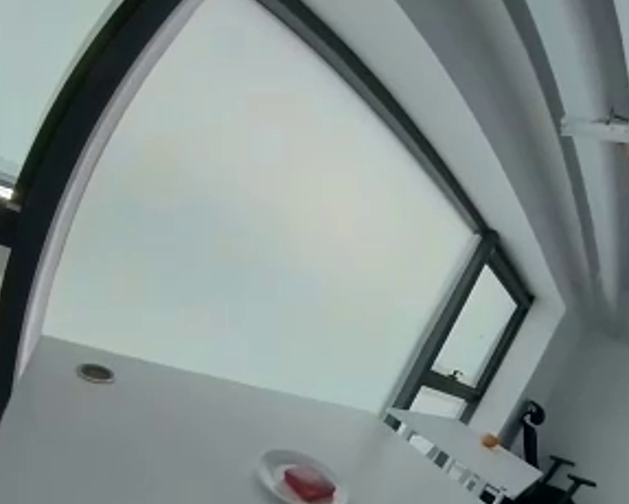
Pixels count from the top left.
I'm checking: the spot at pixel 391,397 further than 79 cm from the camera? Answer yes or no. Yes.
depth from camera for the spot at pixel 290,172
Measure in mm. 1095 mm.
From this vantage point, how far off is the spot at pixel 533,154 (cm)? 120.3 cm.
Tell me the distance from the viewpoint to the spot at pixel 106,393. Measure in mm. 436 mm.
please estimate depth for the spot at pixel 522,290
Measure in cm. 190.8 cm.
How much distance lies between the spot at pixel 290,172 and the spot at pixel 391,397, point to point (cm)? 116.1 cm.
